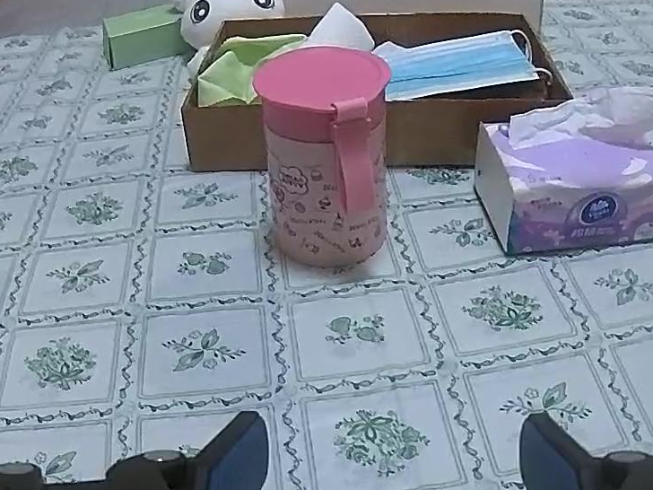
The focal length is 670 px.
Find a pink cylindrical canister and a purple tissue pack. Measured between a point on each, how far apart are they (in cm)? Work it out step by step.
Pink cylindrical canister: pixel (326, 162), depth: about 43.1 cm
Purple tissue pack: pixel (578, 185), depth: about 46.3 cm
Difference across the image: about 17.6 cm
Depth difference = 46.3 - 43.1 = 3.2 cm
Distance = sqrt(difference across the image^2 + depth difference^2) = sqrt(17.6^2 + 3.2^2) = 17.9 cm
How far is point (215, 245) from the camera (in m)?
0.502
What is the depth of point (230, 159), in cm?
57.0
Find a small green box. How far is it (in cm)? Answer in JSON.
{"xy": [140, 37], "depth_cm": 74.3}
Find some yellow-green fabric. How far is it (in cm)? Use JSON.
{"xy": [230, 73], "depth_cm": 58.1}
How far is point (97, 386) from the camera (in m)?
0.395
